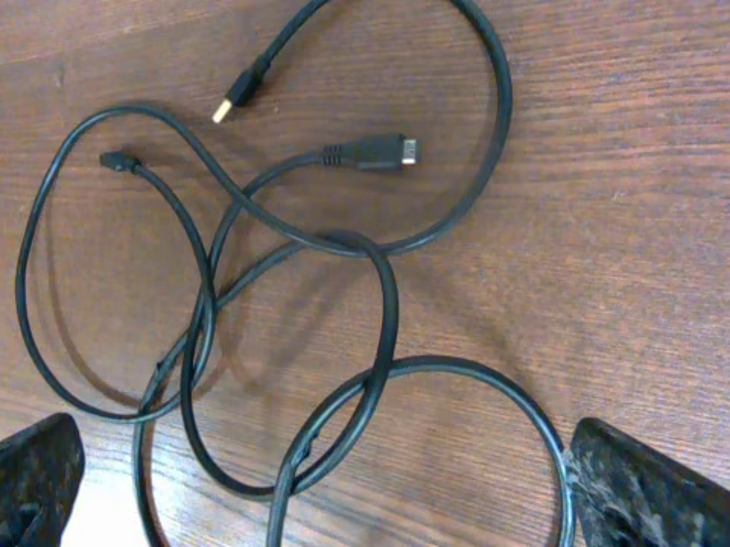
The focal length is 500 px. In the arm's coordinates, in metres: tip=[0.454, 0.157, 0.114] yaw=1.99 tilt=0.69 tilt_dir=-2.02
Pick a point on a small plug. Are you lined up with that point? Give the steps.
Small plug: pixel (380, 152)
Going straight down, the gripper lands at: (461, 379)
Error right in the image ≈ -0.031 m
Error up in the image ≈ 0.095 m
Image right, in the arm's axes = (cos(yaw), sin(yaw)) = (cos(1.99), sin(1.99)) = (-0.407, 0.913)
Image up, in the arm's axes = (-sin(yaw), cos(yaw)) = (-0.913, -0.407)
Move = error right × image right + error up × image up = -0.031 × (-0.407, 0.913) + 0.095 × (-0.913, -0.407) = (-0.074, -0.067) m
Target = tip + move = (0.454, 0.157) + (-0.074, -0.067) = (0.380, 0.090) m
Length of the move = √((-0.074)² + (-0.067)²) = 0.100 m
Lined up (within 0.02 m)? 0.100 ≥ 0.02, so no
